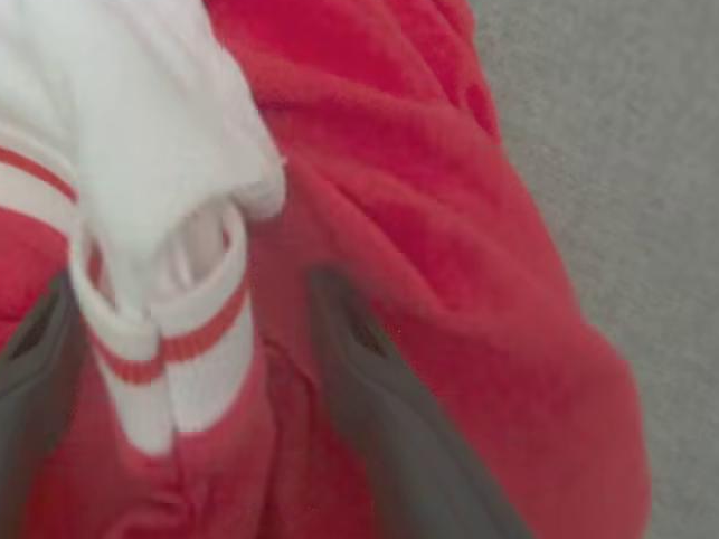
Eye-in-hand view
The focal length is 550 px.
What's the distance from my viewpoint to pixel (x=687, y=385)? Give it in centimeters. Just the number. 17.3
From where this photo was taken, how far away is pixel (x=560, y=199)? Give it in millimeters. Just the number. 170
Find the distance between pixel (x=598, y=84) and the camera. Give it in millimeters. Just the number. 179
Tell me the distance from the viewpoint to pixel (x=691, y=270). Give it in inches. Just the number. 7.0
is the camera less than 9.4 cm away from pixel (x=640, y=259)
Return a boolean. False
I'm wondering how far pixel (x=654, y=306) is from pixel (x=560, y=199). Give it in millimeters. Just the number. 39
